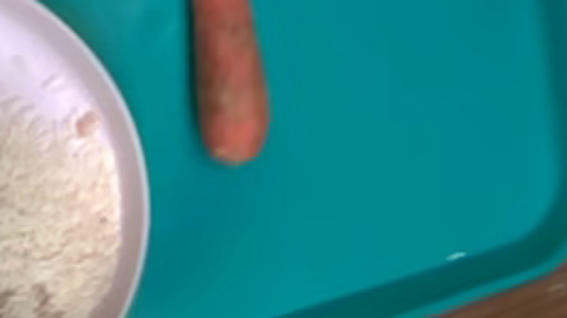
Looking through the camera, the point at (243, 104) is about 266 mm away.
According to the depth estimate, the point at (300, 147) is 307 mm from the camera.
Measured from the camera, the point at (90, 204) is 274 mm away.
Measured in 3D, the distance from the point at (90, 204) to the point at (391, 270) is 142 mm.
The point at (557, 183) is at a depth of 357 mm.
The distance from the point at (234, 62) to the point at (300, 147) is 58 mm.
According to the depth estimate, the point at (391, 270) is 330 mm from the camera.
